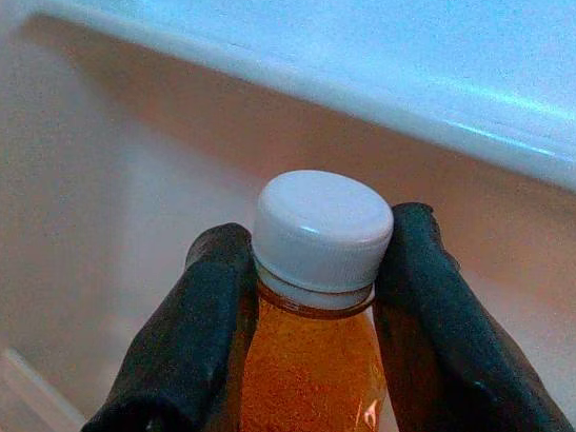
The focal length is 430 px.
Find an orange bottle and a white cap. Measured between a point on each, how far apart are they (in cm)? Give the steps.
Orange bottle: at (314, 386), depth ~ 9.6 cm
White cap: at (323, 226), depth ~ 7.7 cm
Offset in the image plane ~ 3.6 cm
Depth offset = 9.6 - 7.7 = 1.9 cm
Distance = sqrt(offset in the image plane**2 + depth offset**2) = sqrt(3.6**2 + 1.9**2) = 4.1 cm
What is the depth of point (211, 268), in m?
0.07
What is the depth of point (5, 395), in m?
0.25
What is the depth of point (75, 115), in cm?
22.4
